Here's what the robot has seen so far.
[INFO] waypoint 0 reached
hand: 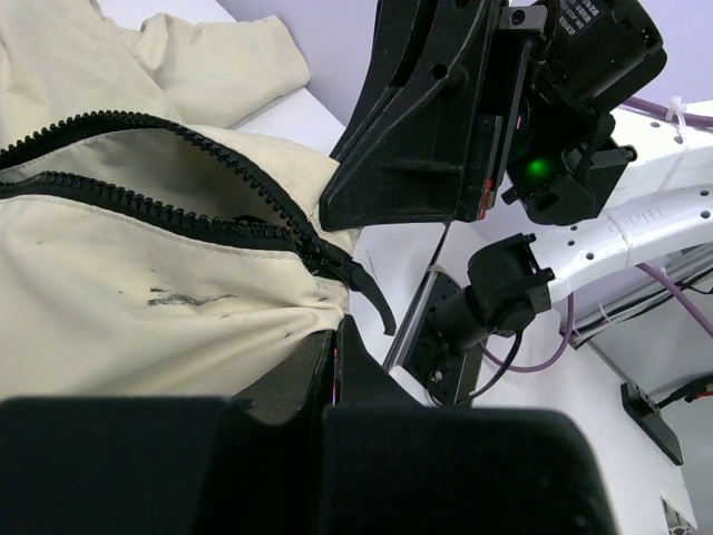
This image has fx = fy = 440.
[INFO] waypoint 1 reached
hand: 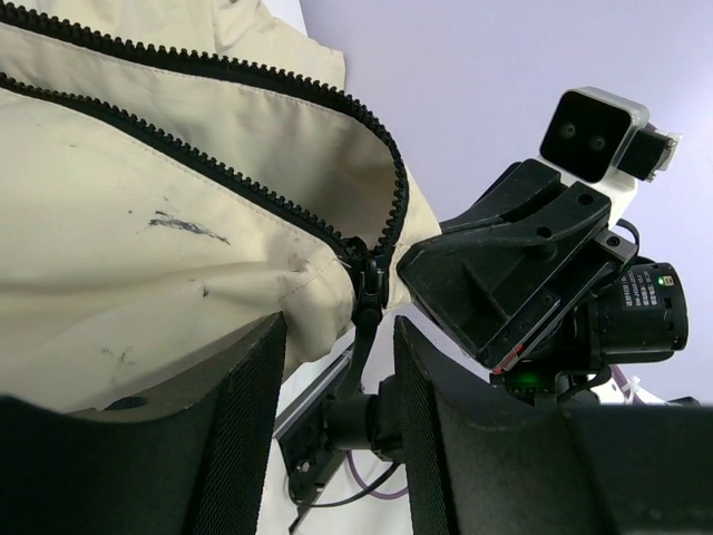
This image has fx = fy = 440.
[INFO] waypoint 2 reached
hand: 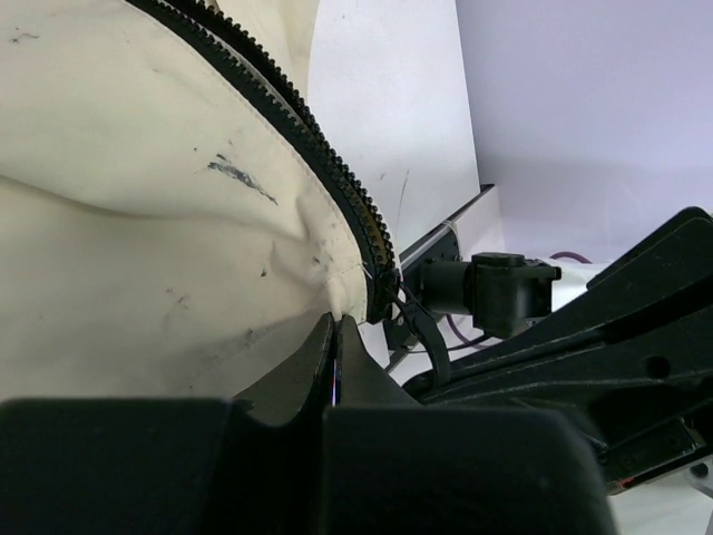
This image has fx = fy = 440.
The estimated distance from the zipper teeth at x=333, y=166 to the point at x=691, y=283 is 13 cm.
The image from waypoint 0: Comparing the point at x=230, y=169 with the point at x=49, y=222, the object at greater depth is the point at x=230, y=169.
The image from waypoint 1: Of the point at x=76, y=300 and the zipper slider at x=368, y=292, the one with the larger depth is the zipper slider at x=368, y=292.
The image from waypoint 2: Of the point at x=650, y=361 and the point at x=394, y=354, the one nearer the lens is the point at x=650, y=361.
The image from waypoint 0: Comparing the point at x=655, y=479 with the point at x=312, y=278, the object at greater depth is the point at x=655, y=479.
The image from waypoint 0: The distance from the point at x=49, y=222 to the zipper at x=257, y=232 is 6 cm.
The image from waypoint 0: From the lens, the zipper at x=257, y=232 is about 14 cm away.
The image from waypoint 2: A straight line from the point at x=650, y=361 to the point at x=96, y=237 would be 23 cm long.
